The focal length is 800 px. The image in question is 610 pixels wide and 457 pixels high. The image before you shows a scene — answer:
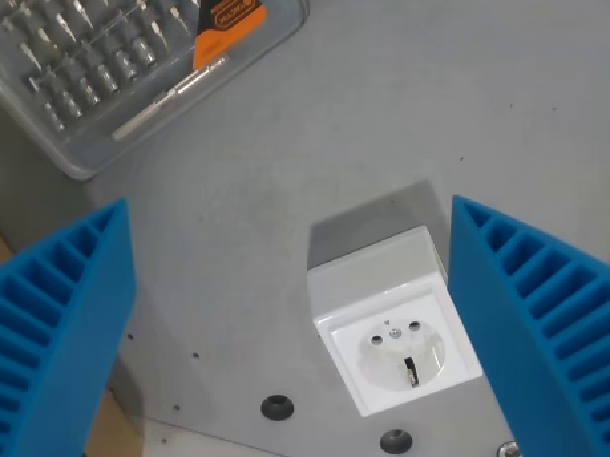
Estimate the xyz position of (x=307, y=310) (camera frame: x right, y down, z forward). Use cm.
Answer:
(0.1, 4.2, 41.5)

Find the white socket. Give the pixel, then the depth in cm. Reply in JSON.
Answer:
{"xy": [394, 323], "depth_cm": 37.2}

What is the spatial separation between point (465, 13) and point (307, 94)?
0.08m

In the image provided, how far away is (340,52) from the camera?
0.35m

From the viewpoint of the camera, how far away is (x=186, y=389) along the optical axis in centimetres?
43.6

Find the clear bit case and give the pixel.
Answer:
(84, 13)

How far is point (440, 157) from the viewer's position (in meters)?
0.38

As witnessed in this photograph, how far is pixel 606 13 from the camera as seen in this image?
0.35 meters

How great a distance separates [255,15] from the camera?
32.2cm

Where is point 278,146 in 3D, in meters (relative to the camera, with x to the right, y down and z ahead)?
(-0.012, -0.038, 0.373)

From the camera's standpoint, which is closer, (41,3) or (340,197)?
(41,3)

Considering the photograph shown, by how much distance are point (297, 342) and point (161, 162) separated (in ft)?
0.40

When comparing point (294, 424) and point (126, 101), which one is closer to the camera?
point (126, 101)

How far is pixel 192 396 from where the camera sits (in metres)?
0.44

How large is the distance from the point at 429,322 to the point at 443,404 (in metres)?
0.10

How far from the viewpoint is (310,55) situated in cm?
35.3

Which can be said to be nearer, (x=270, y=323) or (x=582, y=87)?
(x=582, y=87)

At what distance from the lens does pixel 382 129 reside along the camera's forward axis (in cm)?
37.0

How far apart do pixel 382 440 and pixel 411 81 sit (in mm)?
208
